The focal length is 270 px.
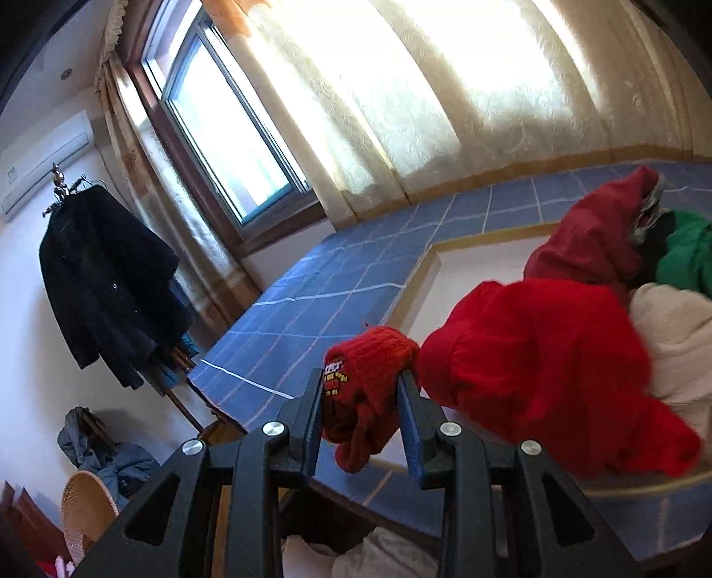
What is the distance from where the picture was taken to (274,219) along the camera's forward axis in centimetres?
103.0

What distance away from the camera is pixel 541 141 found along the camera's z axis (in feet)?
1.182

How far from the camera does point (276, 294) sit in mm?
589

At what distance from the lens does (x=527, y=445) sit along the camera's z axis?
0.063 meters

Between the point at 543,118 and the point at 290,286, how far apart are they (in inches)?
24.64

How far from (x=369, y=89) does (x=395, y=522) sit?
66.7 centimetres

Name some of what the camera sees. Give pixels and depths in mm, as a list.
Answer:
- tray [427,267]: 309 mm
- cream curtain [401,102]: 441 mm

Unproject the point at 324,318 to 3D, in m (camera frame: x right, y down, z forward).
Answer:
(-0.048, 0.017, 0.380)

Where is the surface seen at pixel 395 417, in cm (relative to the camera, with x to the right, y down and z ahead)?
(1.6, 4.8, 11.0)

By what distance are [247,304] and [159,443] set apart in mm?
1069

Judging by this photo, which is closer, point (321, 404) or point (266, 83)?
point (321, 404)

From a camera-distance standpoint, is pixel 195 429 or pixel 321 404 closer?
pixel 321 404

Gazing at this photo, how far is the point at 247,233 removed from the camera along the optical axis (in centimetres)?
125.5

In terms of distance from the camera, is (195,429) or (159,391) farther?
(195,429)

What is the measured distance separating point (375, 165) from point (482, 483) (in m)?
0.654

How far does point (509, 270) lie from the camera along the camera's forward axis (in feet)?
0.834

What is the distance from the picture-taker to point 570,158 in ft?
1.131

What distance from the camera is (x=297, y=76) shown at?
0.464 metres
